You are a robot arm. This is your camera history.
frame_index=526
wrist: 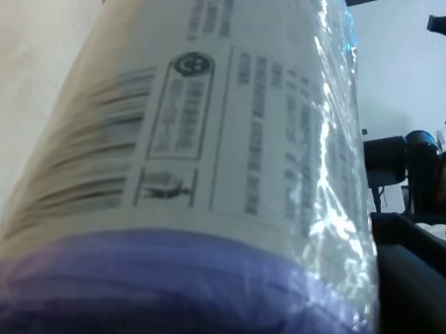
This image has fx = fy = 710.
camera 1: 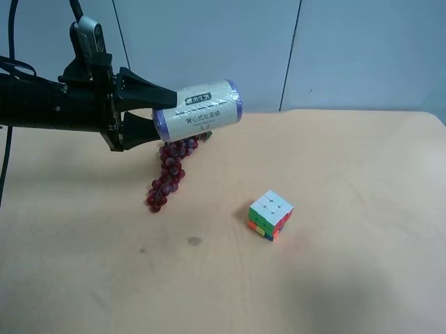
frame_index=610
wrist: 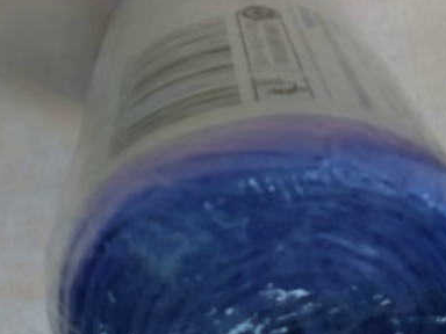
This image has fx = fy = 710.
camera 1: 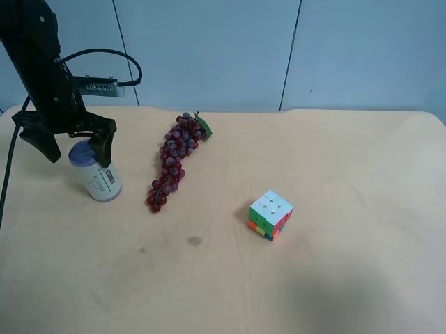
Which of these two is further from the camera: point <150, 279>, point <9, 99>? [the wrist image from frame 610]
point <9, 99>
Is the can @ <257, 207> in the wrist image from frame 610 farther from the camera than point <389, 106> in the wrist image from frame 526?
no
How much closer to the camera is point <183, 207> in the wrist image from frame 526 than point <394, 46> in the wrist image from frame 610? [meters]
0.128 metres
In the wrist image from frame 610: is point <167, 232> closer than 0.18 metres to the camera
yes
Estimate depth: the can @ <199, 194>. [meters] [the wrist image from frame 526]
0.078 metres
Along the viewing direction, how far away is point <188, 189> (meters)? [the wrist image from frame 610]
0.085 metres
